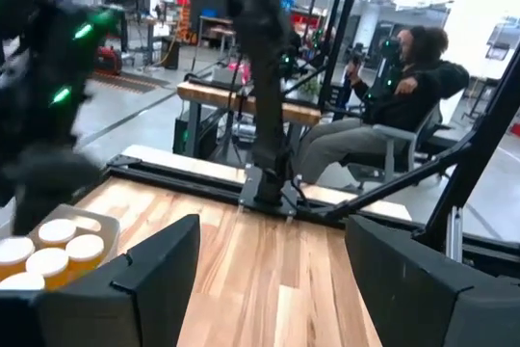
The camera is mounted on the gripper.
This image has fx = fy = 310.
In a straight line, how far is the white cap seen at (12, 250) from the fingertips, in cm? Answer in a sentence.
Right now, the white cap seen at (12, 250) is 41.7 centimetres from the gripper tips.

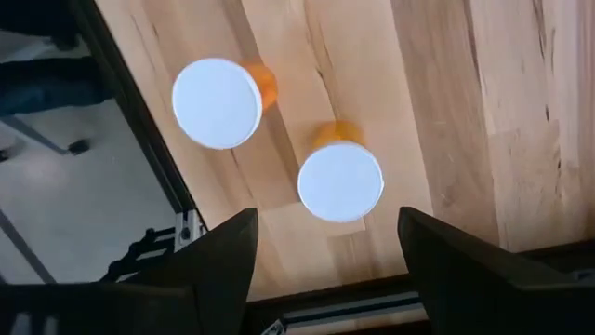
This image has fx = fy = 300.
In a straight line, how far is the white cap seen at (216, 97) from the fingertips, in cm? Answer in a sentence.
Right now, the white cap seen at (216, 97) is 9.0 centimetres from the gripper tips.

